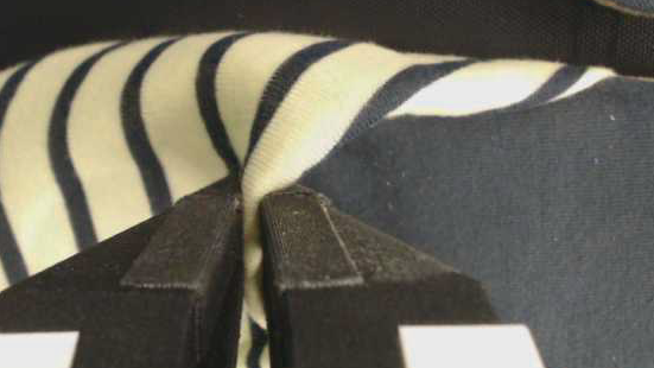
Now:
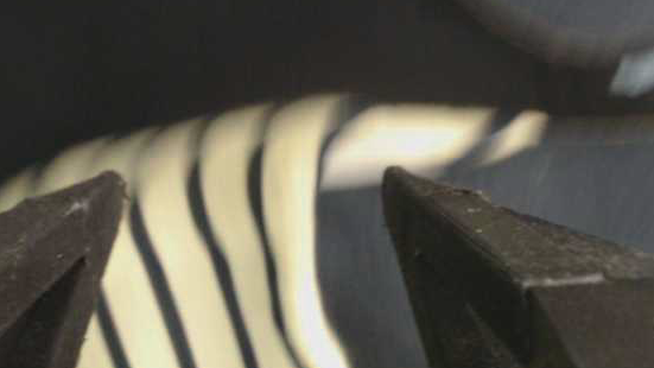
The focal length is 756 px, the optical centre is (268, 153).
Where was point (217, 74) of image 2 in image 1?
out of view
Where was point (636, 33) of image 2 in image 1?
out of view
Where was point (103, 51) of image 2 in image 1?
out of view
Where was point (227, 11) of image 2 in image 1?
out of view
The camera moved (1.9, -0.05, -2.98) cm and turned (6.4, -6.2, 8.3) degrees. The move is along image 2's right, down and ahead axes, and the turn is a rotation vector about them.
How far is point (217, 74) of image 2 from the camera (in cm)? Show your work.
Same point in image 1: out of view, so can't triangulate
Depth by eye: about 22.8 cm
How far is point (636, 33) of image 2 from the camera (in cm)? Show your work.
Same point in image 1: out of view, so can't triangulate
Depth by eye: about 20.2 cm
